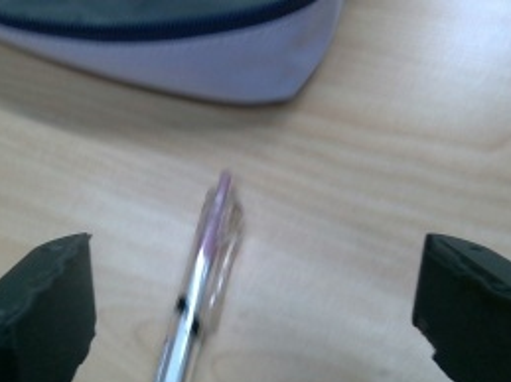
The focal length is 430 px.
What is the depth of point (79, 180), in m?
0.183
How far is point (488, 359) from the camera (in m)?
0.074
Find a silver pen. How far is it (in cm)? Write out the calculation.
Position in the image: (214, 247)
Edges: (173, 320), (211, 330)
Apparent span = sqrt((211 - 173)^2 + (330 - 320)^2) = 39 px
Real span ≈ 1.4 cm
Depth = focal length * real span / apparent span = 430 * 1.4 / 39 = 15.4 cm
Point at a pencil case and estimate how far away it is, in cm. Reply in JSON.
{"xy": [231, 52], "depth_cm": 15.5}
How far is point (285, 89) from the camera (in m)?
0.174
